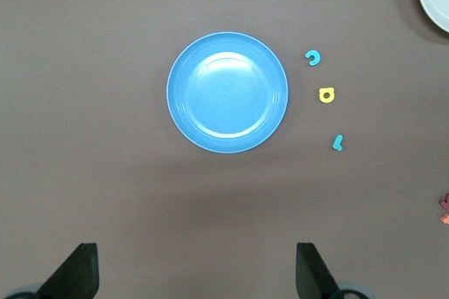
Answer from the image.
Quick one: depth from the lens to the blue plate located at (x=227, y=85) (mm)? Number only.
561
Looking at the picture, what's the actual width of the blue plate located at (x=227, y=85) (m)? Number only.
0.196
